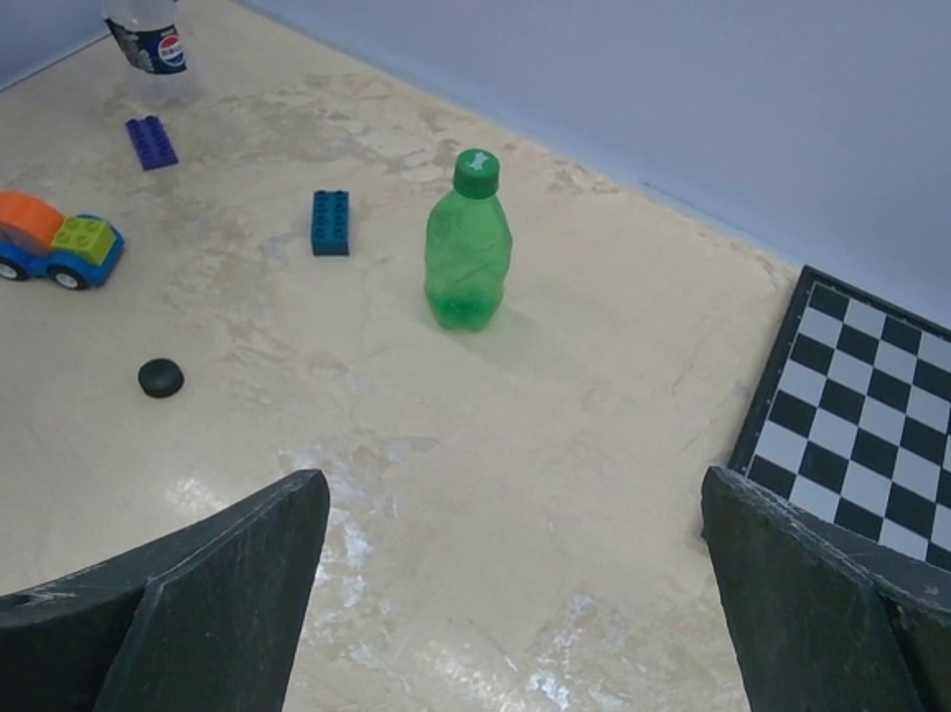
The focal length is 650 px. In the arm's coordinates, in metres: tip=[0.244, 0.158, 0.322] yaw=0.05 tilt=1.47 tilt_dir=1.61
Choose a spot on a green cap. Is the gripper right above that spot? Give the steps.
Green cap: at (475, 165)
Going straight down, the gripper lands at: (464, 709)
Offset right in the picture ≈ -0.013 m
Offset up in the picture ≈ 0.302 m
Picture right, in the arm's axes = (cos(yaw), sin(yaw)) = (cos(0.05), sin(0.05)) = (0.999, 0.050)
Picture up, in the arm's axes = (-sin(yaw), cos(yaw)) = (-0.050, 0.999)
Move = offset right × picture right + offset up × picture up = -0.013 × (0.999, 0.050) + 0.302 × (-0.050, 0.999) = (-0.028, 0.301) m
Goal = tip + move = (0.244, 0.158) + (-0.028, 0.301) = (0.216, 0.459) m
Length of the move = √((-0.028)² + 0.301²) = 0.302 m
Lined up (within 0.02 m)? 0.302 ≥ 0.02, so no
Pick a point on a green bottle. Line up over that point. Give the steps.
Green bottle: at (467, 231)
Going straight down, the gripper lands at: (464, 709)
Offset right in the picture ≈ -0.017 m
Offset up in the picture ≈ 0.290 m
Picture right, in the arm's axes = (cos(yaw), sin(yaw)) = (cos(0.05), sin(0.05)) = (0.999, 0.050)
Picture up, in the arm's axes = (-sin(yaw), cos(yaw)) = (-0.050, 0.999)
Move = offset right × picture right + offset up × picture up = -0.017 × (0.999, 0.050) + 0.290 × (-0.050, 0.999) = (-0.031, 0.289) m
Goal = tip + move = (0.244, 0.158) + (-0.031, 0.289) = (0.213, 0.447) m
Length of the move = √((-0.031)² + 0.289²) = 0.291 m
Lined up already (within 0.02 m)? 0.291 ≥ 0.02, so no
